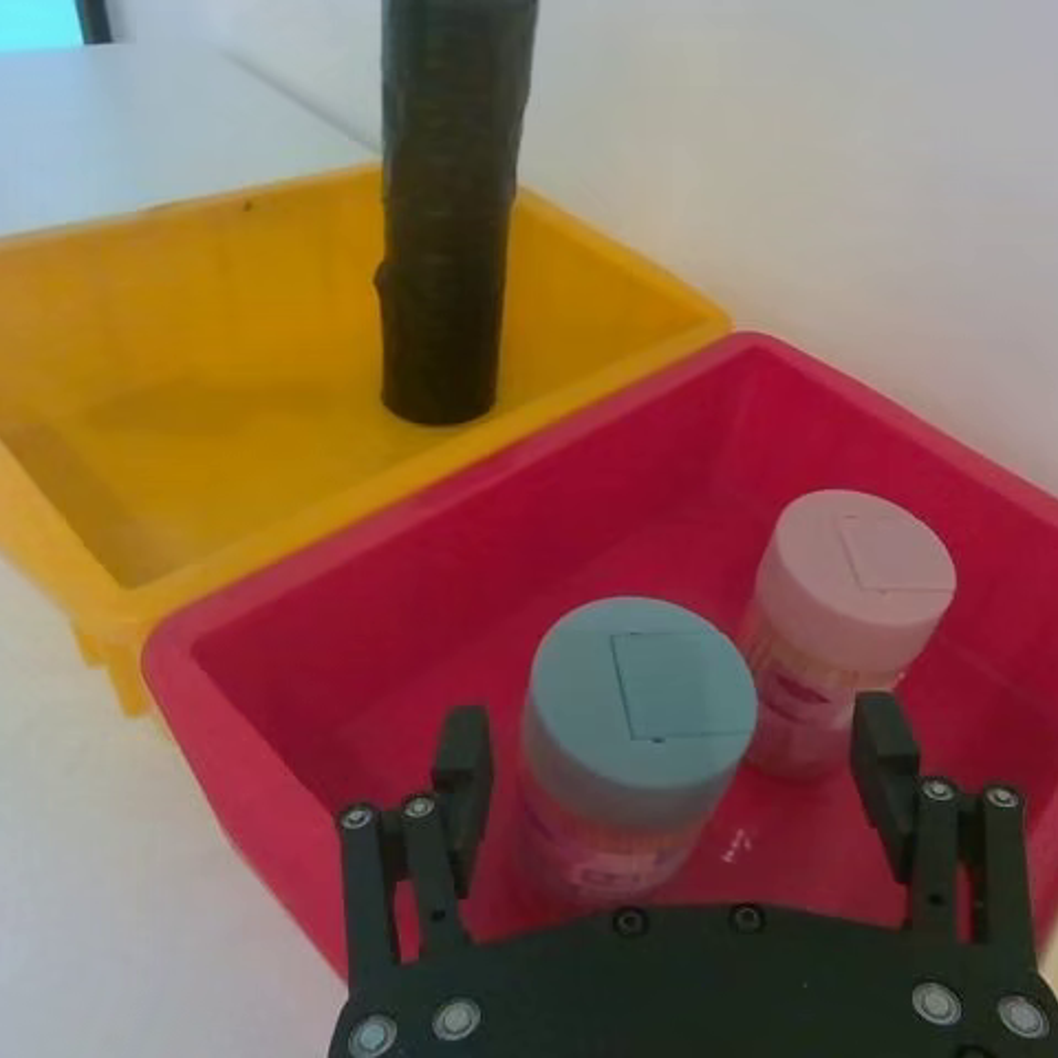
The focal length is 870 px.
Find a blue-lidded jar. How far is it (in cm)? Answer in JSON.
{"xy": [635, 739], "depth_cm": 17.2}
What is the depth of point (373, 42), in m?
0.474
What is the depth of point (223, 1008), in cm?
20.2
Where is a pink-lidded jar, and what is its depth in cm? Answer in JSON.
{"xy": [847, 605], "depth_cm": 21.2}
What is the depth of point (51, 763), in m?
0.232
